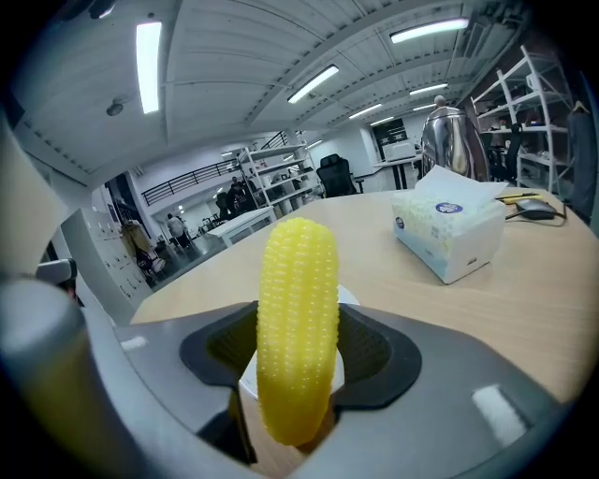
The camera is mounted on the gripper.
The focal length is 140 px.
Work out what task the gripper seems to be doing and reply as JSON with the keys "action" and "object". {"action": "holding or moving with the gripper", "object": "yellow corn cob"}
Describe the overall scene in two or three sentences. A gripper with dark pads holds a yellow corn cob above a light wooden table, with a white dish partly visible behind it. A tissue box and a shiny metal kettle stand further back on the table. Beyond is a large indoor workspace with shelves, desks, an office chair and bright ceiling lights.
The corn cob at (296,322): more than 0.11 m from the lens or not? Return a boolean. false
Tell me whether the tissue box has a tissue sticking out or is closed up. A tissue is sticking out
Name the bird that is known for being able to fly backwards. The hummingbird
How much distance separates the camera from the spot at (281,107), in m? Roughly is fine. about 2.8 m
